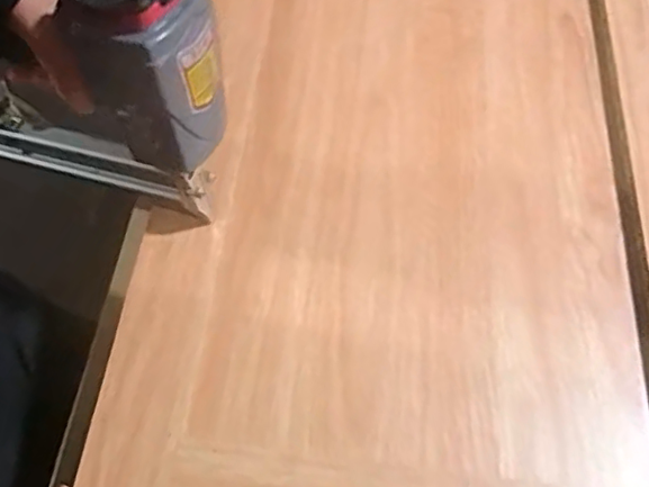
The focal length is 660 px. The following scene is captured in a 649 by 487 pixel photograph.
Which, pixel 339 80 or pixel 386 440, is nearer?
pixel 386 440

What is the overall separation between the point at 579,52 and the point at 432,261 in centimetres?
25.9

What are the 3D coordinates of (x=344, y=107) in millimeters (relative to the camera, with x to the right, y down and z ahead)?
(16, -109, 545)

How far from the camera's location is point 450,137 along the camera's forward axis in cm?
53.6

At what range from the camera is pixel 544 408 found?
0.413m

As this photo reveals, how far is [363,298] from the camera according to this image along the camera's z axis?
45.3 cm

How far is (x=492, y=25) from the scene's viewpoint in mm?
609

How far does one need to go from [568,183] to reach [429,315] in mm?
161

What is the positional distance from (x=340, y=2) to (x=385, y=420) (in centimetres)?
38.4

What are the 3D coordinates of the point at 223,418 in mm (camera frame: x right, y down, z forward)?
(-62, 108, 399)

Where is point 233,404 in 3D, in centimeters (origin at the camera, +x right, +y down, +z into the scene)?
(-5.7, 10.0, 40.5)

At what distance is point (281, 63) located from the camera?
0.566 meters

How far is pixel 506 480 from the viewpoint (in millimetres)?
377

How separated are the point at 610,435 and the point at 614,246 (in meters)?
0.142

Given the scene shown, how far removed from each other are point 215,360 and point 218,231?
92 millimetres

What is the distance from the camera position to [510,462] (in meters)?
0.388

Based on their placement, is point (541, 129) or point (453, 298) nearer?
point (453, 298)

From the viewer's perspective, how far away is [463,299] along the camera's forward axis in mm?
457

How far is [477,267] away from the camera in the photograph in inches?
18.55

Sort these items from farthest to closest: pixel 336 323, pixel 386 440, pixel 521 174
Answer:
pixel 521 174 > pixel 336 323 > pixel 386 440

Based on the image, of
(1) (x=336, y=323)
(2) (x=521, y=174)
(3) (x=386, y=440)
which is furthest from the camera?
(2) (x=521, y=174)

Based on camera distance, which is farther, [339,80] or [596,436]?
[339,80]

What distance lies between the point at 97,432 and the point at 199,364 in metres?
0.074
